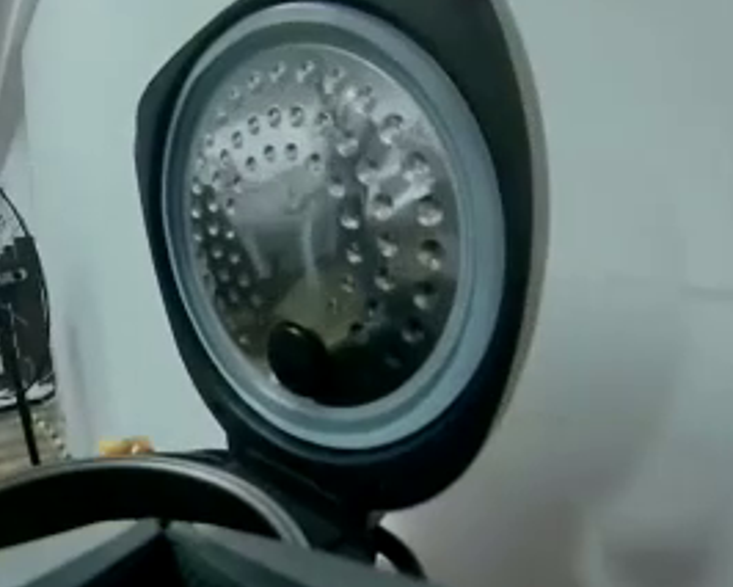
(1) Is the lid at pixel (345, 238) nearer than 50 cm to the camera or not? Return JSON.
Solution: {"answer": true}
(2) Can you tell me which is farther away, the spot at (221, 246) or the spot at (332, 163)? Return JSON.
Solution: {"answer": "spot at (221, 246)"}
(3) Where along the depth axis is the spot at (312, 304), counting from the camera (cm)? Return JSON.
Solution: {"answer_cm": 22.8}
